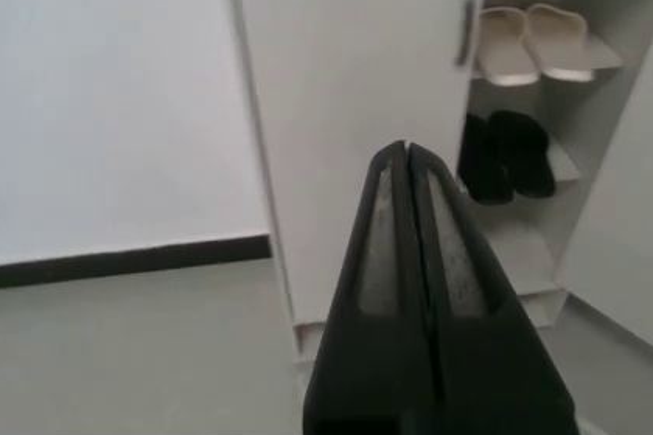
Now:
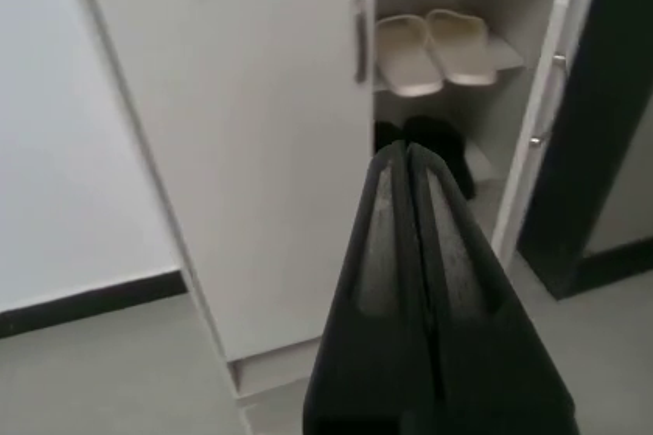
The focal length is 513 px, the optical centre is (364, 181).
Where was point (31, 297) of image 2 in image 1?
[120, 247]
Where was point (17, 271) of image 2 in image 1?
[112, 220]
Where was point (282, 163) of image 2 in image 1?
[375, 139]
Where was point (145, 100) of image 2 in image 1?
[262, 66]
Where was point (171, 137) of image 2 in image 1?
[280, 103]
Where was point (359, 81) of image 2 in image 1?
[459, 65]
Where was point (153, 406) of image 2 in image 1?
[220, 360]
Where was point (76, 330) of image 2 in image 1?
[156, 282]
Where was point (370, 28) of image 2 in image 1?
[477, 15]
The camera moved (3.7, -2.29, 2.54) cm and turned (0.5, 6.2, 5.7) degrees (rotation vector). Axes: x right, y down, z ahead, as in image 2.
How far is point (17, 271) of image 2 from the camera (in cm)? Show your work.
In image 1: (112, 220)
Lens distortion: small
With the camera's turn undone = (112, 220) rotated by (-0.5, -6.2, -5.7) degrees = (45, 256)
Parallax in x = 45 − 17 = 28 px
Pixels from centre = 45 − 364 = -319 px
Depth = (focal length × move right − pixels from centre × move ahead) / parallax = (513 × 3.7 − (-319) × 2.54) / 28 = (1898.1 − (-810.26)) / 28 = 2708.36 / 28 = 96.7 cm
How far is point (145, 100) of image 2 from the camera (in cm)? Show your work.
In image 1: (262, 66)
Lens distortion: small
With the camera's turn undone = (262, 66) rotated by (-0.5, -6.2, -5.7) degrees = (192, 81)
Parallax in x = 192 − 145 = 47 px
Pixels from centre = 192 − 364 = -172 px
Depth = (focal length × move right − pixels from centre × move ahead) / parallax = (513 × 3.7 − (-172) × 2.54) / 47 = (1898.1 − (-436.88)) / 47 = 2334.98 / 47 = 49.7 cm
